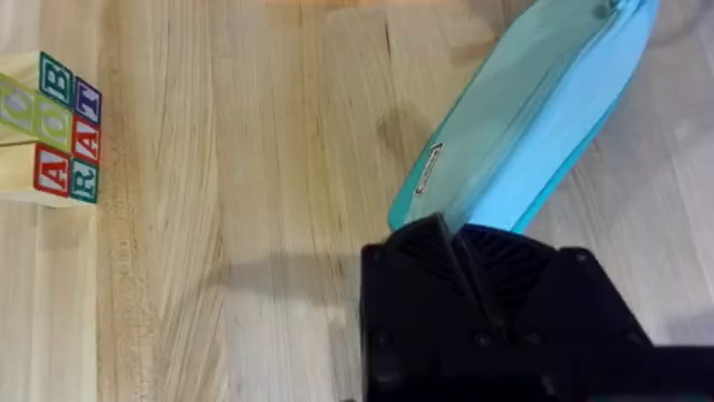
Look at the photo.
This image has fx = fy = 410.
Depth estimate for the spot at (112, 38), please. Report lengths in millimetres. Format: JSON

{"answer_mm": 330}

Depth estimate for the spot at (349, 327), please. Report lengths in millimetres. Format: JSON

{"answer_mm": 272}

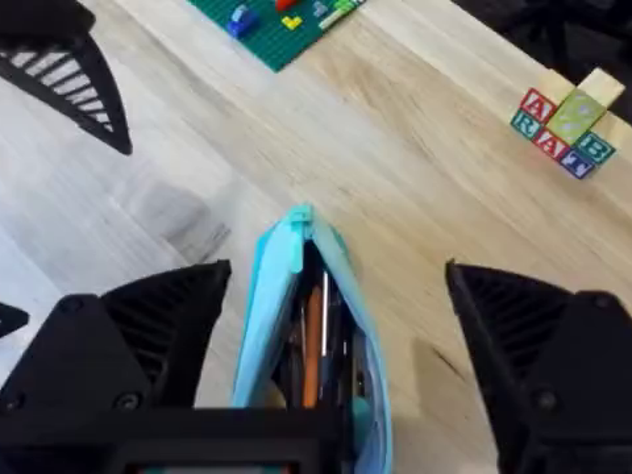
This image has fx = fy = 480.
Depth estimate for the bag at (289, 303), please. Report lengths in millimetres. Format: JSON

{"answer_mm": 332}

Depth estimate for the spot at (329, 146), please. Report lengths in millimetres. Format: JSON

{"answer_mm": 468}

